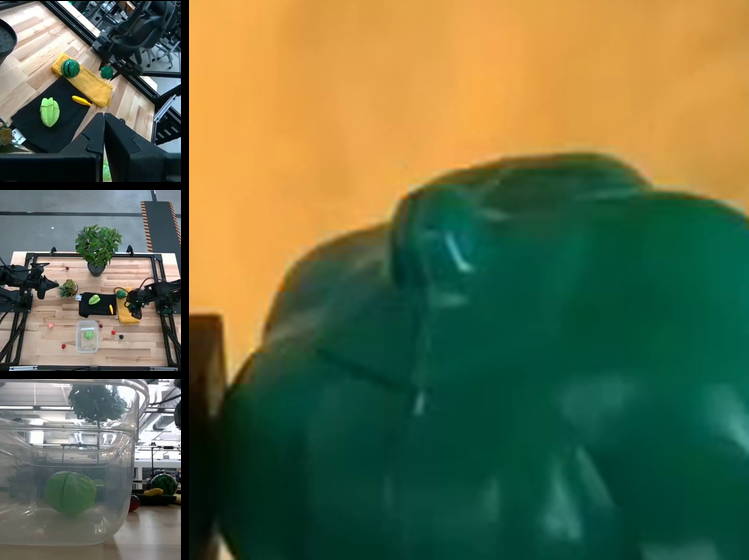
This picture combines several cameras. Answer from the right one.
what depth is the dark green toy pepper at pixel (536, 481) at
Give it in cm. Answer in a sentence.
The camera is separated from the dark green toy pepper at pixel (536, 481) by 8.2 cm.
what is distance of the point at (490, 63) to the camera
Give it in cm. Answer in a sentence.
The distance from the camera to the point at (490, 63) is 16.9 cm.
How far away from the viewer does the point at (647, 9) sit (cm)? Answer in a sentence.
The point at (647, 9) appears at a camera distance of 16.3 cm.
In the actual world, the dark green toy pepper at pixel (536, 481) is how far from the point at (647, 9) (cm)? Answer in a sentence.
A string stretched from the dark green toy pepper at pixel (536, 481) to the point at (647, 9) would measure 9.6 cm.
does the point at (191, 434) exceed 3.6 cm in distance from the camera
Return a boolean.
True
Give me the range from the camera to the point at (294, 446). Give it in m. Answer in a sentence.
The point at (294, 446) is at a depth of 0.089 m.
